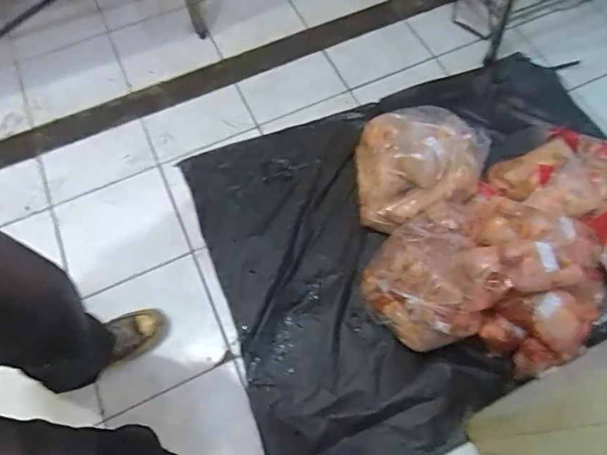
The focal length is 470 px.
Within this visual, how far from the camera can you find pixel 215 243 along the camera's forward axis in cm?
119.9

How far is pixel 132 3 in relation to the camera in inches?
59.51

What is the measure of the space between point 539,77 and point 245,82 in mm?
847

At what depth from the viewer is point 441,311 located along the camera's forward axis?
0.948m

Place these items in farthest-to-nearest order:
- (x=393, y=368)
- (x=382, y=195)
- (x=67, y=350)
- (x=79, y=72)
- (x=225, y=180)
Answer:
(x=79, y=72), (x=225, y=180), (x=382, y=195), (x=393, y=368), (x=67, y=350)

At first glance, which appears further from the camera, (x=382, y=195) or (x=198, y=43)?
(x=198, y=43)

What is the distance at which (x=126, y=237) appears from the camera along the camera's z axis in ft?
4.029

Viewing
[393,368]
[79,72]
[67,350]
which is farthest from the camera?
[79,72]

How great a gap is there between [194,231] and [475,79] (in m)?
0.857

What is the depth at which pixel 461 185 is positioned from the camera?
105.3 centimetres

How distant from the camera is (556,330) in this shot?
898mm

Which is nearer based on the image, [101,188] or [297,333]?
[297,333]

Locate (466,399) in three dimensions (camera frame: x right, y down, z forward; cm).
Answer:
(33.8, 35.6, 94.6)

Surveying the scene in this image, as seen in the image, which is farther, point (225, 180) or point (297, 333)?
point (225, 180)

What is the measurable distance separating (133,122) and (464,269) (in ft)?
3.256

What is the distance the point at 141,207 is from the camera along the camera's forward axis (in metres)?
1.266

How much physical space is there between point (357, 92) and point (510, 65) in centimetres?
43.6

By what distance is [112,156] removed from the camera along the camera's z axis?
132.4cm

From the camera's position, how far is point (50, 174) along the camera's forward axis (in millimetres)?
1308

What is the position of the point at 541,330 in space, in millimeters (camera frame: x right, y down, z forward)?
(479, 207, 908)

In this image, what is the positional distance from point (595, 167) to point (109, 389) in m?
1.225

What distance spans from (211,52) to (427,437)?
4.008 feet

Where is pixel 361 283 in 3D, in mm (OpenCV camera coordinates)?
(134, 127, 1058)
